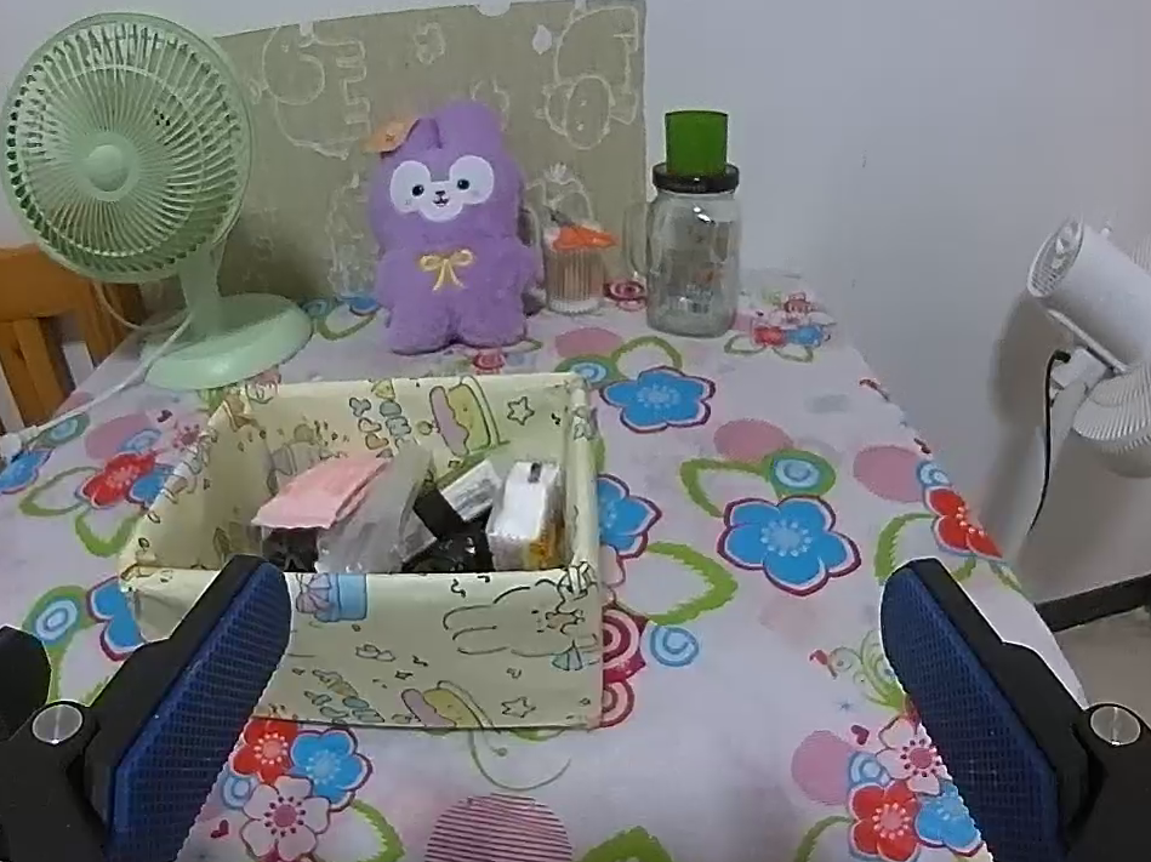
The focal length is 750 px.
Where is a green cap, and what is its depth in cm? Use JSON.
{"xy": [694, 135], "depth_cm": 57.3}
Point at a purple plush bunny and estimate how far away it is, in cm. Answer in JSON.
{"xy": [444, 205], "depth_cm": 61.6}
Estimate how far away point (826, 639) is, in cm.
33.9
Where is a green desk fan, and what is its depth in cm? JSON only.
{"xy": [127, 129], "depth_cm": 45.2}
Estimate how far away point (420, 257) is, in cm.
61.2
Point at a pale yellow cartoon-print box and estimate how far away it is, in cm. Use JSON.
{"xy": [505, 649], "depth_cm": 26.7}
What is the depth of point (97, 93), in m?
0.44
